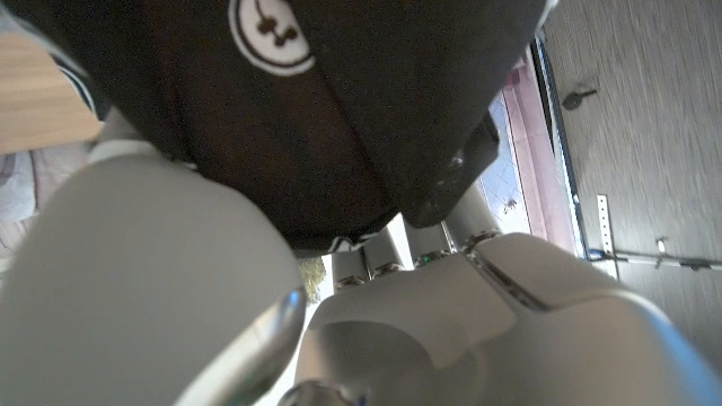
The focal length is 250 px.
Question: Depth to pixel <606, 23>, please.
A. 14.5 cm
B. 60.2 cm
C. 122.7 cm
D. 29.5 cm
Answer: C

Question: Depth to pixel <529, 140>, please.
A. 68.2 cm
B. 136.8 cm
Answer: A

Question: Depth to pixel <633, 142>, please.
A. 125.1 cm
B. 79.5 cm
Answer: A

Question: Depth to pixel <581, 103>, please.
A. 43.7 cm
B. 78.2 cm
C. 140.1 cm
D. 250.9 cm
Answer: C

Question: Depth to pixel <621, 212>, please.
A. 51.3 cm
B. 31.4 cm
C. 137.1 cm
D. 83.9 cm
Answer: C

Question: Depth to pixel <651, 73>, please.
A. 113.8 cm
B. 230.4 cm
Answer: A

